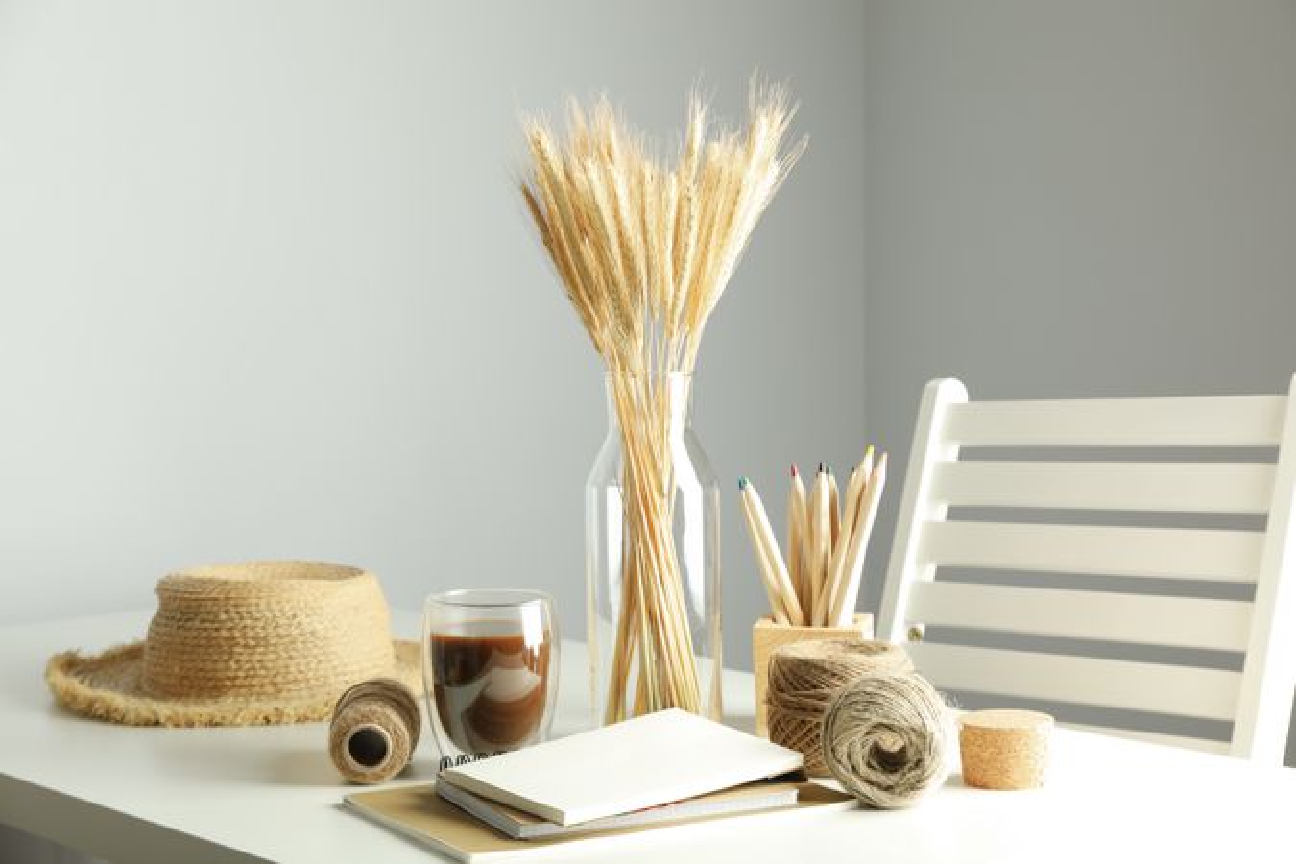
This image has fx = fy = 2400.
For this image, determine the depth of the point at (701,567).
Options: 0.8 m | 1.6 m
1.6 m

Camera distance of the ball of twine located at (818,688)?
Options: 3.1 m | 1.5 m
1.5 m

Please report the distance between the lens and the glass bottle vase located at (651,557).
Options: 0.4 m | 0.8 m | 3.1 m | 1.6 m
1.6 m

Which sits in front relative to the camera, the straw hat located at (242,649) or the beige notepad located at (624,767)?
Options: the beige notepad | the straw hat
the beige notepad

What's the depth to the point at (636,504)?
Options: 1.1 m | 1.6 m
1.6 m

The drinking glass located at (490,669) is how far from the straw hat located at (242,649)?
Options: 0.3 m | 0.4 m
0.3 m

Does the gap between the lens and the drinking glass located at (490,669) exceed 2.2 m?
Options: Yes | No
No

